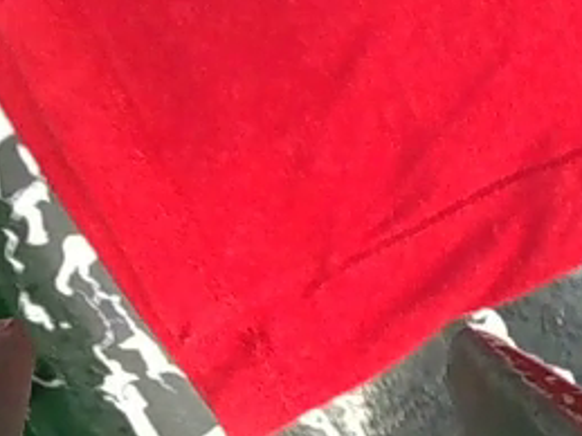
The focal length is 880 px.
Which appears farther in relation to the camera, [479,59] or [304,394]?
[304,394]

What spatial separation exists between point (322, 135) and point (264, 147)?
1.7 cm

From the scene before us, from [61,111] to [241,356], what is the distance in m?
0.091

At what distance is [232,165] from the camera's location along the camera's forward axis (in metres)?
0.254

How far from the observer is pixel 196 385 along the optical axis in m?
0.277

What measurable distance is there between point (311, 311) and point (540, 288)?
0.226ft

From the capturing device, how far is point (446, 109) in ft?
0.807

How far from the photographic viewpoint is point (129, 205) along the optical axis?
259mm

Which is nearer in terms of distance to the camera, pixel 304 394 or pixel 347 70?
pixel 347 70

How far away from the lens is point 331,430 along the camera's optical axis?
0.283 metres

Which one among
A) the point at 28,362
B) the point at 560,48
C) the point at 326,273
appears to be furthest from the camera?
the point at 326,273

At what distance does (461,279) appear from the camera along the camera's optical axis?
0.841ft

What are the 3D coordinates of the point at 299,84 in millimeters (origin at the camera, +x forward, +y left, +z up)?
(246, -2, 37)

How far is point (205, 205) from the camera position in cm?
25.7

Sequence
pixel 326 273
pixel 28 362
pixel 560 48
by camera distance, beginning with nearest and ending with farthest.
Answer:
pixel 28 362, pixel 560 48, pixel 326 273

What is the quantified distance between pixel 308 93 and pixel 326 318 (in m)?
0.067

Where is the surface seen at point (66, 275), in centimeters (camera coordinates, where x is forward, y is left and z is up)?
(26.9, 7.0, -1.8)

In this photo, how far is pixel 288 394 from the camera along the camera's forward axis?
26.8 centimetres

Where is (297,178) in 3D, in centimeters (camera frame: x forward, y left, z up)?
(25.4, -0.2, 1.1)

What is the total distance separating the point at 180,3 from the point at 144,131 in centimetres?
3.8

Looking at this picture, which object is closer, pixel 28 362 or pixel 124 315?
pixel 28 362

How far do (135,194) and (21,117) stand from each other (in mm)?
40

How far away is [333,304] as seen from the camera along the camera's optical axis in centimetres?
26.2
